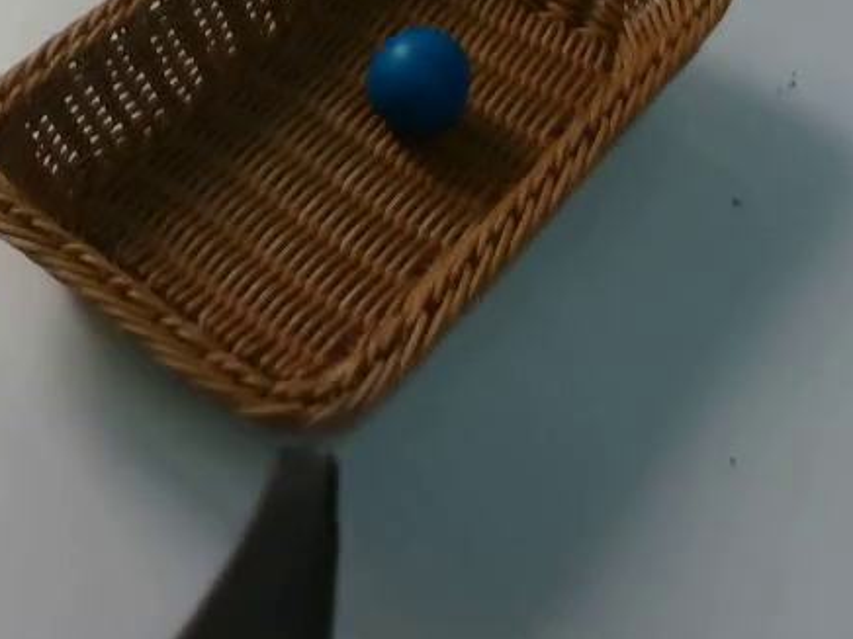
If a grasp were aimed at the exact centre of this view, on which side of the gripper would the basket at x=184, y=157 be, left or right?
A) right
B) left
B) left

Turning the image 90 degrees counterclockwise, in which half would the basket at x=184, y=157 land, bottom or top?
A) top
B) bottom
B) bottom

